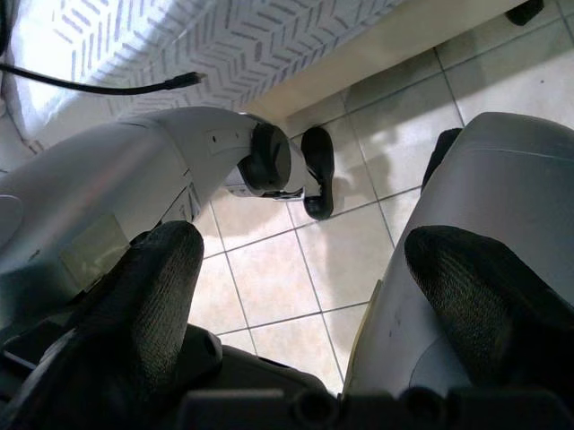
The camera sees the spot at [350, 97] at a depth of 67cm.
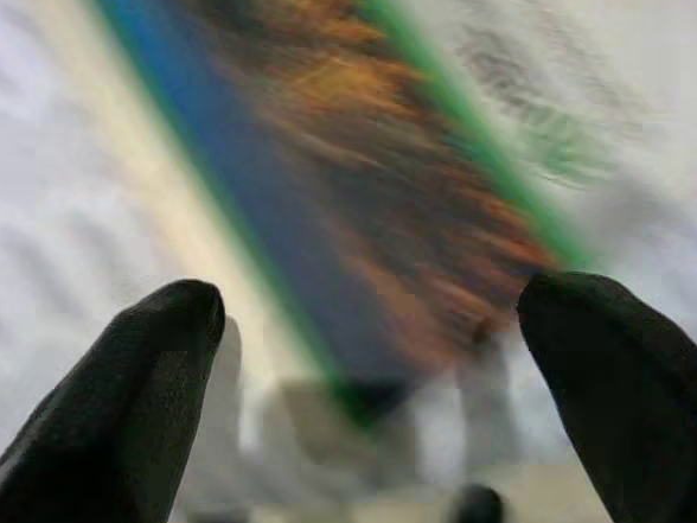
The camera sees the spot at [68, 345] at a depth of 10cm.
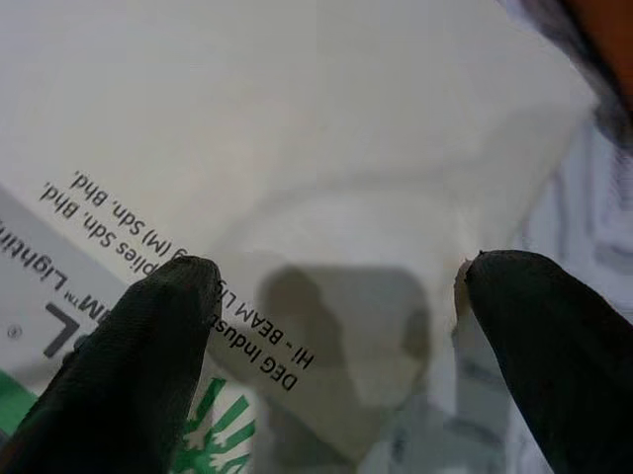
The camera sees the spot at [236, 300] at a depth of 10cm.
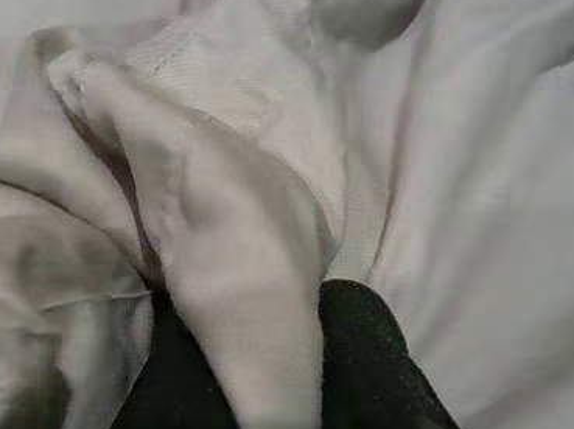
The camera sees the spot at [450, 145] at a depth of 12cm.
